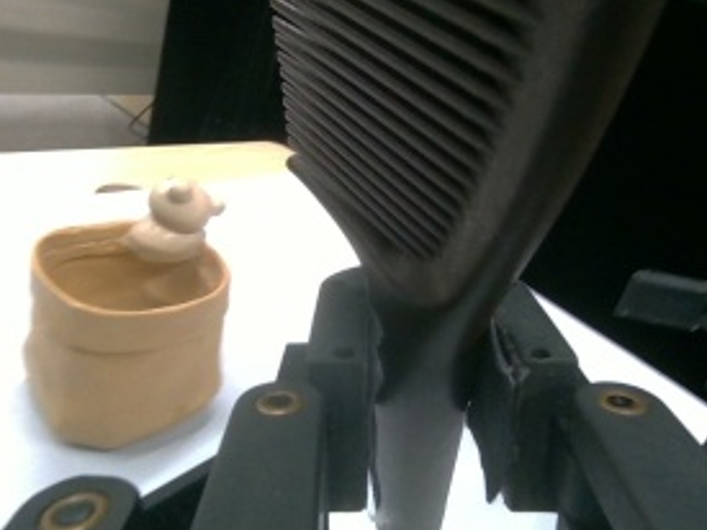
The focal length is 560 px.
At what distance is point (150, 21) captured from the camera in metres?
1.57

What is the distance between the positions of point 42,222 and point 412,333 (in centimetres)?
33.9

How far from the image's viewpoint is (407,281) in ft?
0.27

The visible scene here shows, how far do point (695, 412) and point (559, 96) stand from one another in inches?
18.72

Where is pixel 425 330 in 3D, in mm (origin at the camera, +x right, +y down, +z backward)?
(11, 10, -83)

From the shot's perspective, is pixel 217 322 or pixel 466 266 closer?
pixel 466 266

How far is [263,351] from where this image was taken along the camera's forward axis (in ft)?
1.08

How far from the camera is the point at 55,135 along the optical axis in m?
1.68

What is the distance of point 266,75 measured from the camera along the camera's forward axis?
1.44 metres

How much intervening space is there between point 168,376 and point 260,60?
1311 millimetres

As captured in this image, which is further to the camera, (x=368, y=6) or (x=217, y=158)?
(x=217, y=158)

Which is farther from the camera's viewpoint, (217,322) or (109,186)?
(109,186)

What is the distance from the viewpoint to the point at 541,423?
7.5 centimetres

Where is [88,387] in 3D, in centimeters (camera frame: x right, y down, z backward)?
(-10.2, 4.7, -21.5)

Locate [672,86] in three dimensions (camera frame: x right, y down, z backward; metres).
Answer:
(0.541, -0.303, -0.936)

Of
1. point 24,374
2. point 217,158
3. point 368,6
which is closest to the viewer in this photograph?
point 368,6

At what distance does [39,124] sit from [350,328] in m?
1.85

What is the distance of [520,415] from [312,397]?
0.03m

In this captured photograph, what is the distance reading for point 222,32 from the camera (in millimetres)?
1321

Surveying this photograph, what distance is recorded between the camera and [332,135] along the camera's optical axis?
0.281 ft

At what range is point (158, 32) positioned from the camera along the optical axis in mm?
1608

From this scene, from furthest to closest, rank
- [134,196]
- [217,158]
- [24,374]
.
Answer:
1. [217,158]
2. [134,196]
3. [24,374]

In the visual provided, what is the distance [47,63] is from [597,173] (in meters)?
1.33
